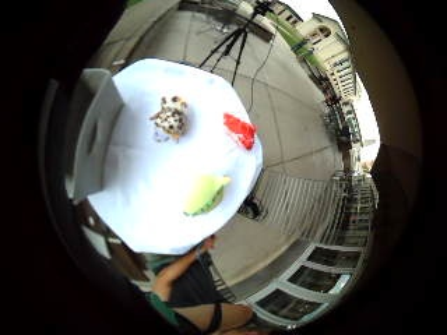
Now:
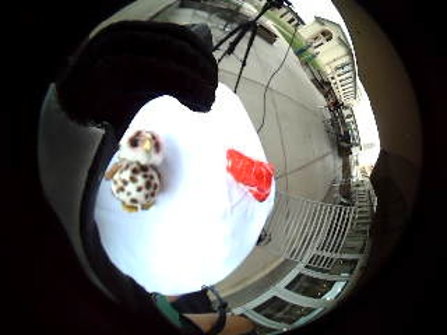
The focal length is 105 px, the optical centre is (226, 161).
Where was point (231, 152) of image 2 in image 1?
[226, 114]
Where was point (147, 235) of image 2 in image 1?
[167, 165]
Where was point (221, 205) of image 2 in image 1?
[220, 149]
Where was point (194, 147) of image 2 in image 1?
[204, 111]
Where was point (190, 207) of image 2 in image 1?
[200, 146]
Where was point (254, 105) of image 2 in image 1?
[251, 99]
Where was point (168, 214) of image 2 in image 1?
[185, 149]
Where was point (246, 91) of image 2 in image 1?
[242, 86]
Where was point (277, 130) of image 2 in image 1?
[273, 121]
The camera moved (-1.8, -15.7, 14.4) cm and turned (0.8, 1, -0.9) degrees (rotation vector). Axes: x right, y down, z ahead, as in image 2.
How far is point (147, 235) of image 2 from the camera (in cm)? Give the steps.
In image 1: (167, 165)
Lens distortion: too large to triangulate
Estimated depth ≈ 17.1 cm
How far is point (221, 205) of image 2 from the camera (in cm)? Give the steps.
In image 1: (220, 149)
Lens distortion: small
With the camera's turn undone = (220, 149) rotated by (-0.8, -1, 0.9) degrees = (218, 150)
Shift in y = 150 − 205 = -55 px
Pixels from centre = 150 − 161 = -11 px
Depth = (focal length × move down − pixels from centre × move ahead) / shift = (105 × (-15.7) − (-11) × 14.4) / (-55) = (-1648.5 − (-158.4)) / (-55) = -1490.1 / (-55) = 27.1 cm
